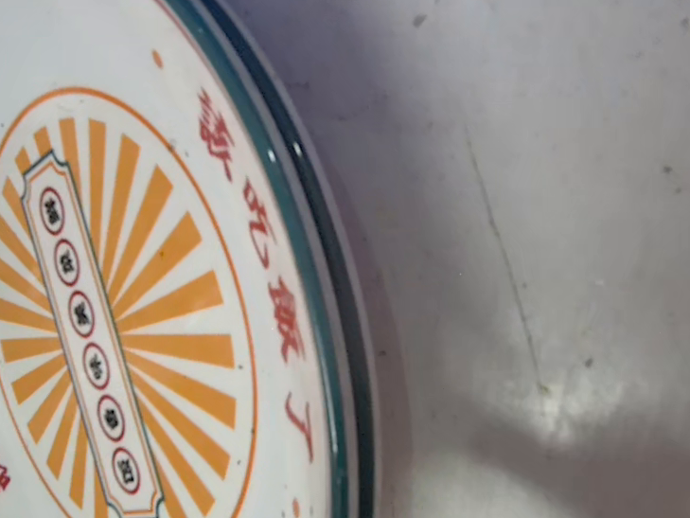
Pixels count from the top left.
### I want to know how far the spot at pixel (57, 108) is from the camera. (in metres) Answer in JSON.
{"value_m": 0.160}

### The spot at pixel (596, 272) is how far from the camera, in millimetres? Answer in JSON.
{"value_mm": 101}

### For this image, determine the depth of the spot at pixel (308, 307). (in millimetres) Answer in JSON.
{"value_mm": 100}

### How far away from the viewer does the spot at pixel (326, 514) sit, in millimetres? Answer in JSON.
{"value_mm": 107}

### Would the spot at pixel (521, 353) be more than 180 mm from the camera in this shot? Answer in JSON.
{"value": false}

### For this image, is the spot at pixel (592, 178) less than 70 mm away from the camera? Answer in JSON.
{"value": false}

